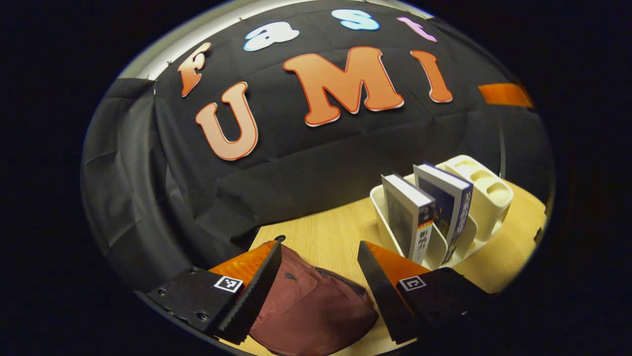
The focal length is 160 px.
Q: i need the depth for the surface at [256, 92]
A: roughly 0.467 meters
Q: Is distance camera to the surface at [322, 224] smaller than 1.2 meters?
A: yes
Q: Work out whether the surface at [222, 222] or the surface at [256, 84] is the more distant one.
A: the surface at [222, 222]
Q: camera to the surface at [372, 100] distance pls
A: roughly 0.465 meters
Q: The surface at [248, 80] is how far from the camera?
A: roughly 0.443 meters
Q: the depth at the surface at [359, 177]?
A: roughly 0.640 meters
Q: Say how far the surface at [372, 100] is from the surface at [248, 80].
A: roughly 0.469 meters
